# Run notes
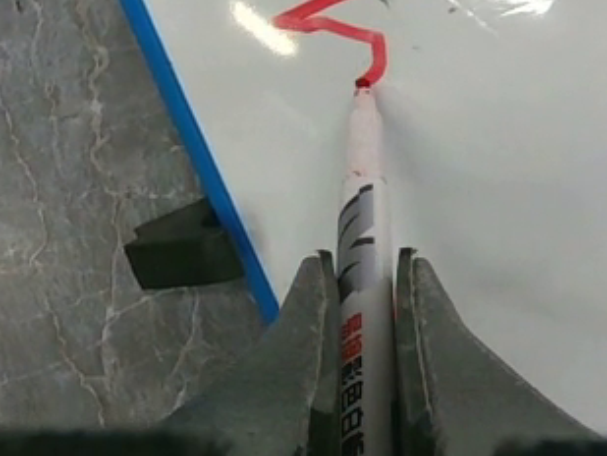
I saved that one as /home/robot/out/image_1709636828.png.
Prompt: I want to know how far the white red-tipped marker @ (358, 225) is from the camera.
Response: 6.1 in

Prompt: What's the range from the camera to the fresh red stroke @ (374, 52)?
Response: 7.1 in

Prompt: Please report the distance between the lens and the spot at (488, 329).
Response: 7.8 in

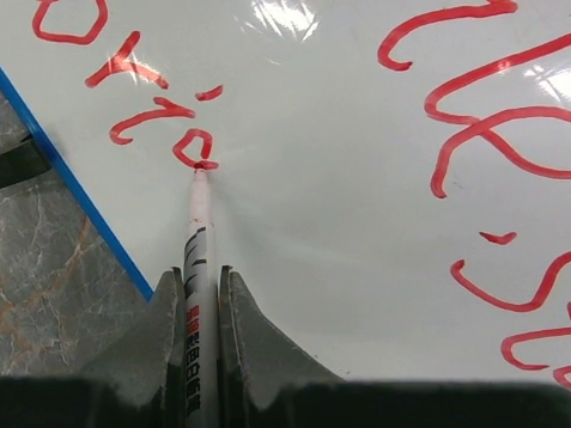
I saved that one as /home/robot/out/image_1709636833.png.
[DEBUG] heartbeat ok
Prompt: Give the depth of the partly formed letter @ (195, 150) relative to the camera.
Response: 7.2 in

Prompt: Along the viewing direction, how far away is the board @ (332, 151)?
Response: 6.8 in

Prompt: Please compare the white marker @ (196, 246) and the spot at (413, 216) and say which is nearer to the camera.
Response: the white marker @ (196, 246)

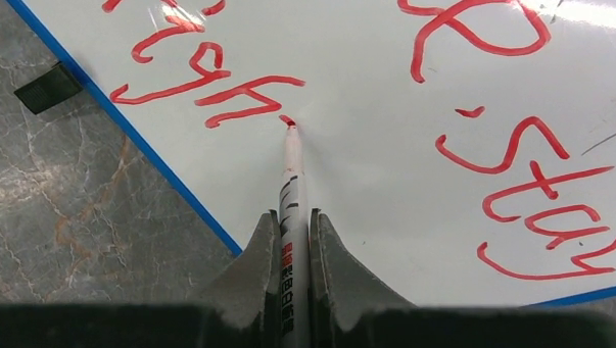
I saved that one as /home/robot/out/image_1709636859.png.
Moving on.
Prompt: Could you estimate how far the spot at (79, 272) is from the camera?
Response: 9.1 in

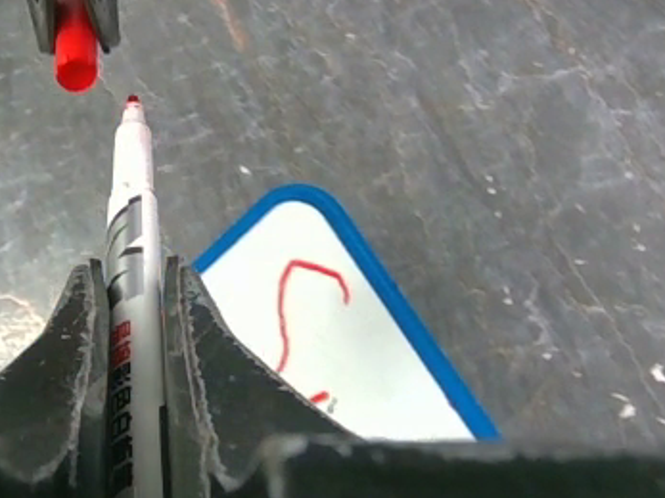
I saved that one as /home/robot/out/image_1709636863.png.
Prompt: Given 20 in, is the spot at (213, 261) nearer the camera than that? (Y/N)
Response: Y

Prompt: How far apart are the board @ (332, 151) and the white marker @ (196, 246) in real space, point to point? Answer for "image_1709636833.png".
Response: 2.2 in

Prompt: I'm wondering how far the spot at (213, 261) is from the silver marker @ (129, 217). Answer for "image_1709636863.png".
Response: 6.1 in

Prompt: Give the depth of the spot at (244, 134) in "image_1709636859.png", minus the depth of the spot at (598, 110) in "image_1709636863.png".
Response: -11.7 in

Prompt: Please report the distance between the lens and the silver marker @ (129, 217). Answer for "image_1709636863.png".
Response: 6.1 in

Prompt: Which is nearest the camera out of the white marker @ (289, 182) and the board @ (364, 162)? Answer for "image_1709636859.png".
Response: the white marker

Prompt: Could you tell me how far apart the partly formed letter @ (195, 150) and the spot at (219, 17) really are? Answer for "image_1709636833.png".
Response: 1.8 in

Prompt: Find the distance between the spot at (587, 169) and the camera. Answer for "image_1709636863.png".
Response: 18.9 in

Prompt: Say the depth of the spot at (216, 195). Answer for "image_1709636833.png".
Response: 7.5 in

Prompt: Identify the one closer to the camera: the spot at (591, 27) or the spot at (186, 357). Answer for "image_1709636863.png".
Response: the spot at (186, 357)

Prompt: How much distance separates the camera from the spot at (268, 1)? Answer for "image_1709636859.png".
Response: 6.3 in

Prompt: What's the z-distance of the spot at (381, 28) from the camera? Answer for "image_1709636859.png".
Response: 6.2 in

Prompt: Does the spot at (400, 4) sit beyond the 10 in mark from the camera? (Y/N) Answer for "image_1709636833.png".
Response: N

